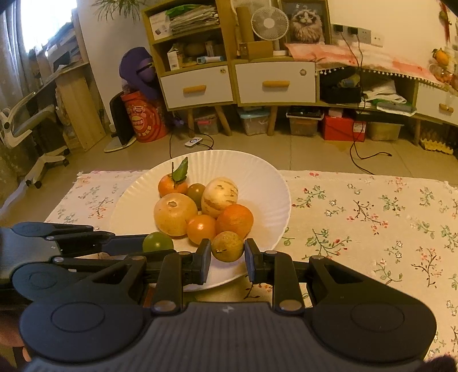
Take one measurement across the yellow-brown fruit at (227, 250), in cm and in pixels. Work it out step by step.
Real size ~ 2.1 cm
Opposite edges: (227, 231), (227, 262)
Size in the image = 262 - 231 = 31 px
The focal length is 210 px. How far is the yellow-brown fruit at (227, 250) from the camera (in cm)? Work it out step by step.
Distance = focal length * real size / size in the image = 210 * 2.1 / 31 = 14.2 cm
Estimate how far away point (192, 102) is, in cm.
101.1
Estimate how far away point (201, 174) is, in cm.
29.9
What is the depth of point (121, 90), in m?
1.345
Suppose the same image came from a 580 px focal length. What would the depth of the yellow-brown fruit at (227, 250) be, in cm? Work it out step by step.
Distance = focal length * real size / size in the image = 580 * 2.1 / 31 = 39.3 cm
